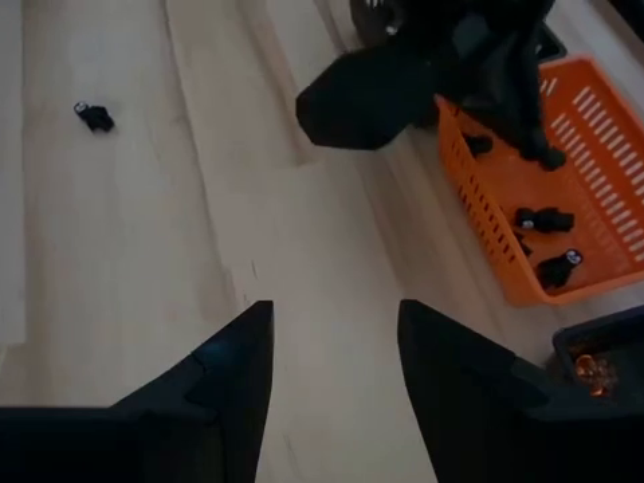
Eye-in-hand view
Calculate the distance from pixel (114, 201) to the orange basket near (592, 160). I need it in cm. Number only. 35
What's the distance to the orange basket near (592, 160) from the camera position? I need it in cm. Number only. 32
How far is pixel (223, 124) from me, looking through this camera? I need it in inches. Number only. 14
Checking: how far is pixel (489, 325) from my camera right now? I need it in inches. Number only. 11
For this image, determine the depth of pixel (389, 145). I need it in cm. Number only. 35
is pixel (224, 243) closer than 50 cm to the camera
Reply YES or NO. YES
